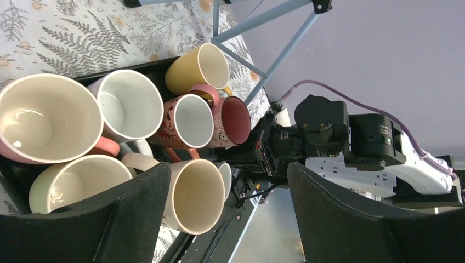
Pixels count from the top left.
lateral move to align with the white mug located at 72,181 (millimetres; use signs: + is right) ... -204
sideways offset of the pink-handled mug located at 230,112 from fingertips (millimetres; use signs: + is right) ... -4
the tray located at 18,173 L/R of the fingertips ... left
